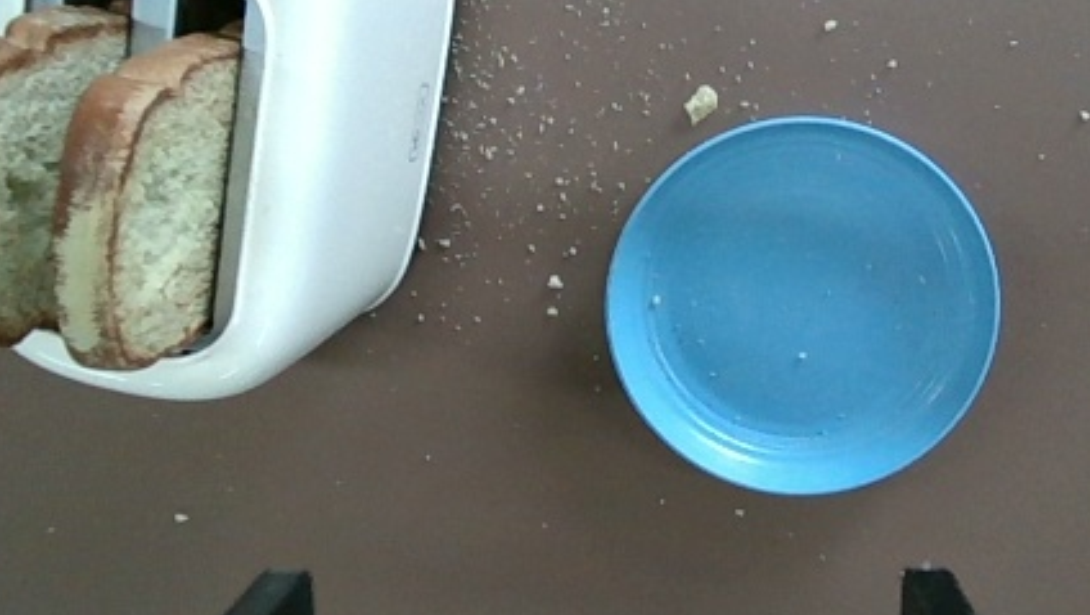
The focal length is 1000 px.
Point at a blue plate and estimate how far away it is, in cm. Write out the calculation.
Position in the image: (805, 304)
Endpoints: (607, 306), (998, 306)
Size in the image = 998 - 607 = 391 px
Actual size ≈ 19.7 cm
Distance from the camera = focal length · actual size / size in the image = 1000 · 19.7 / 391 = 50.4 cm
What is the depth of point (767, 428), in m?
0.534
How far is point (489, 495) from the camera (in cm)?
55.6
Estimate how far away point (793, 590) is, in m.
0.559
